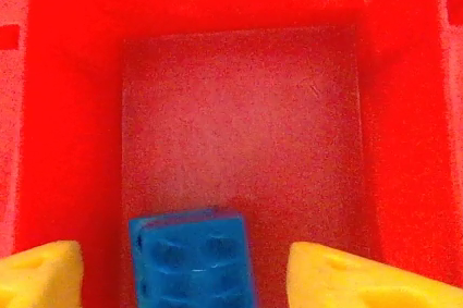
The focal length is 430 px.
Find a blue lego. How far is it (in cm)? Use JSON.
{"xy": [194, 283], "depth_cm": 13.8}
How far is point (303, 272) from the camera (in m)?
0.083
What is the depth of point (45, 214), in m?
0.117
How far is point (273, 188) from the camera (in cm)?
16.8
